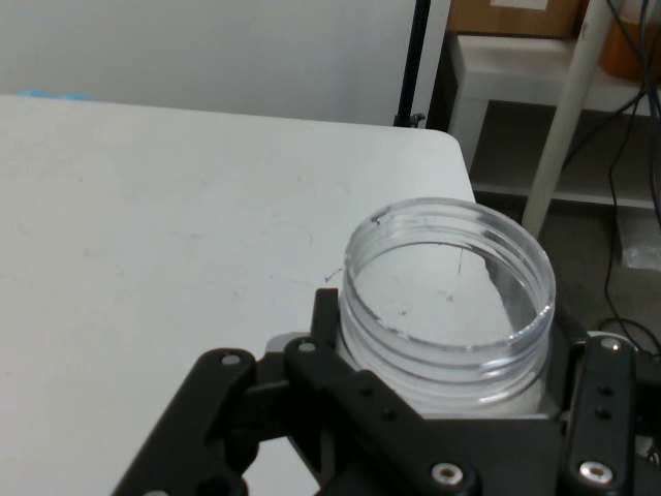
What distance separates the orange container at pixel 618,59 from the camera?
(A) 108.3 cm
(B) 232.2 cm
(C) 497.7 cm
A
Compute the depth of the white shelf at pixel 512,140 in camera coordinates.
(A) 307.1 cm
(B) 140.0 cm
B
